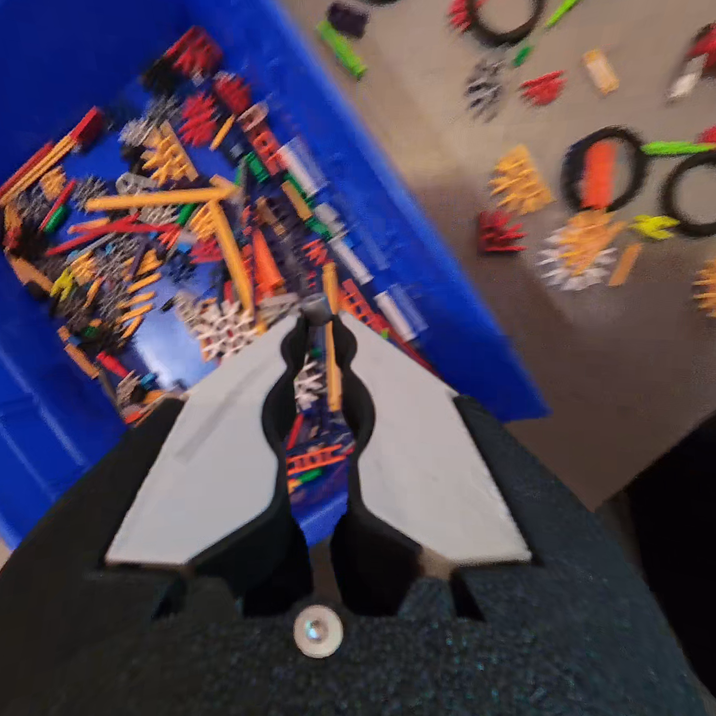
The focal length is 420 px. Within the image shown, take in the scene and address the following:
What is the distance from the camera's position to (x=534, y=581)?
62 millimetres

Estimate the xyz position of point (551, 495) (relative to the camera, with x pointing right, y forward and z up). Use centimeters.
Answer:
(3.3, 7.6, -2.4)

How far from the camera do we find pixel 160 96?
0.799 ft

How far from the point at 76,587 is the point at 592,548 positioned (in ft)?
0.250

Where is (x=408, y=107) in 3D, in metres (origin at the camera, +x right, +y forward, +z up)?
(0.028, 0.252, 0.146)

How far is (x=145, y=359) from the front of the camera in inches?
10.16

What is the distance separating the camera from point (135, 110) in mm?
246

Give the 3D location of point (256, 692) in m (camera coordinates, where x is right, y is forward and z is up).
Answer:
(-0.011, 0.045, -0.037)

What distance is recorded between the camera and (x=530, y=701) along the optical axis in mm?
47

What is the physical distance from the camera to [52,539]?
6.2 cm

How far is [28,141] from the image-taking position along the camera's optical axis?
233 mm

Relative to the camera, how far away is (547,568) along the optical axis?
0.064m

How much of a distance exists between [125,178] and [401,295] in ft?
0.592

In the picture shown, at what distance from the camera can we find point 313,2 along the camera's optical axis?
0.246 metres
